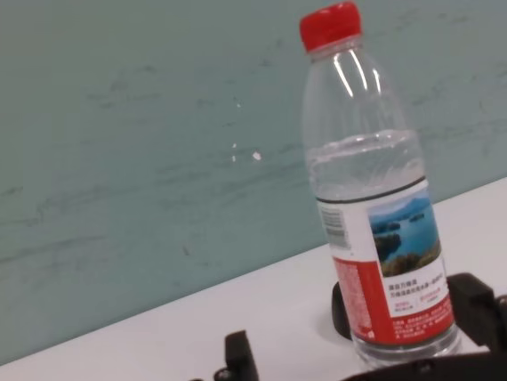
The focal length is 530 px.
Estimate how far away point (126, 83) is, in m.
0.532
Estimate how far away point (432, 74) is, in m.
0.632
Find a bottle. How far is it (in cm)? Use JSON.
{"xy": [363, 152], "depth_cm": 28.3}
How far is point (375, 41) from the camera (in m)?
0.603
